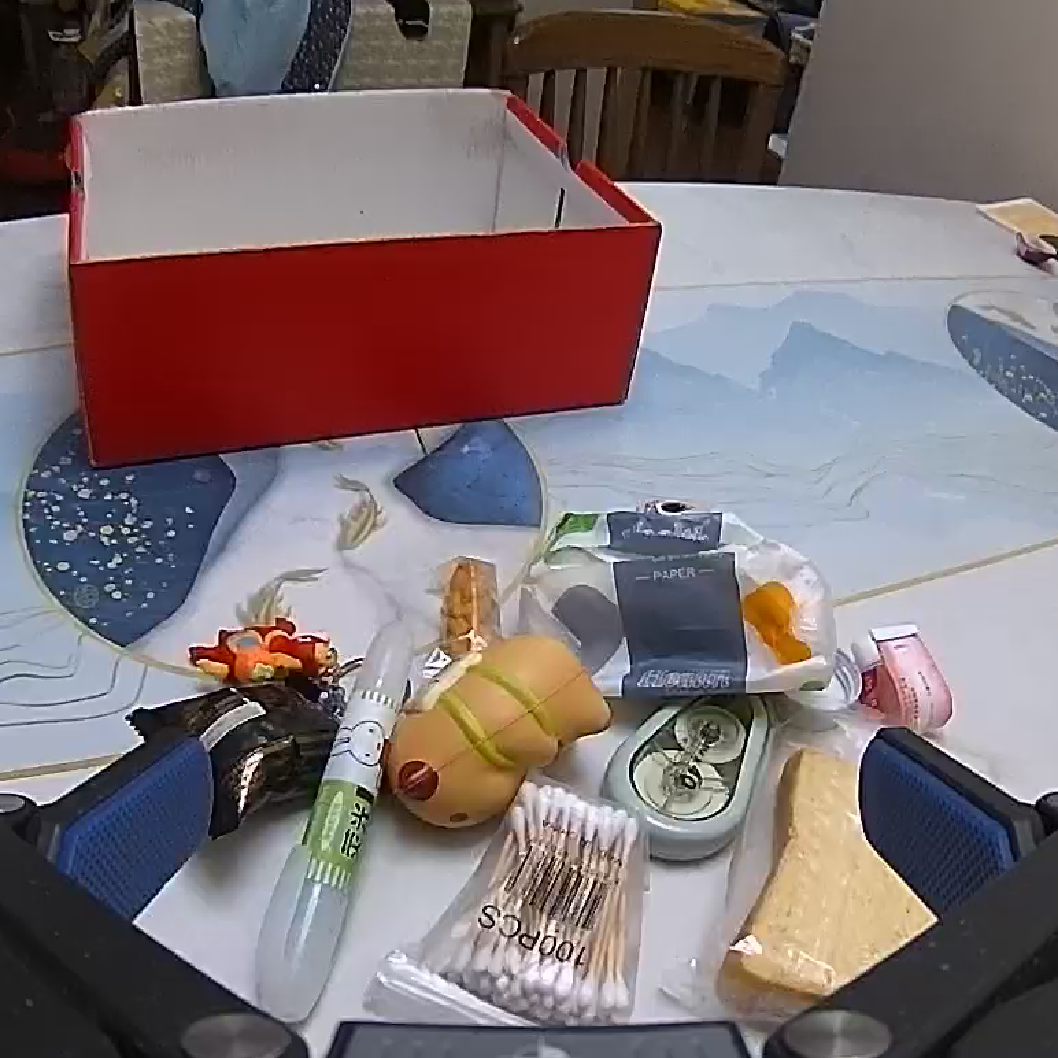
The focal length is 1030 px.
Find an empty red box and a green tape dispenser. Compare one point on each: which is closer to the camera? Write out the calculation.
Empty red box: at (351, 326), depth ≈ 45.6 cm
Green tape dispenser: at (685, 772), depth ≈ 34.8 cm
Comparison: 34.8 < 45.6
Closer: green tape dispenser
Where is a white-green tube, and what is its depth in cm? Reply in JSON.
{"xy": [336, 820], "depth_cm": 30.0}
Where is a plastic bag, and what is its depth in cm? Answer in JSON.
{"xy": [677, 609], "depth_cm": 37.6}
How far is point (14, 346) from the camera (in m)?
0.528
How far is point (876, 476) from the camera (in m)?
0.537
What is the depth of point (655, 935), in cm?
31.1
